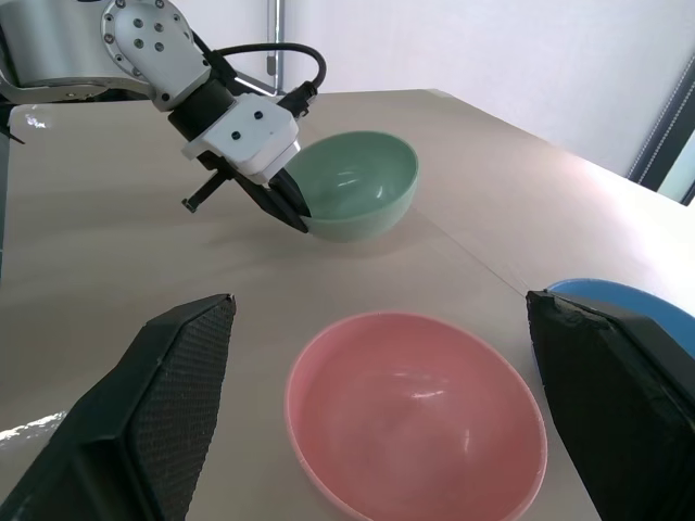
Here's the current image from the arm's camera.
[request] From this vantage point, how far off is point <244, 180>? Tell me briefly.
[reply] 12.7 inches from the camera.
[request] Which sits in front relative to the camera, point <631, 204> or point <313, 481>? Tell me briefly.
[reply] Point <313, 481> is nearer.
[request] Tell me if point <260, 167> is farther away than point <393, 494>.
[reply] yes
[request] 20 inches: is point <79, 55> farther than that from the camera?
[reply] no
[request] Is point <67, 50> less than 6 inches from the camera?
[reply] no
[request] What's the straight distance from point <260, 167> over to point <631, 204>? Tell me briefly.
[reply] 20.8 inches or so.
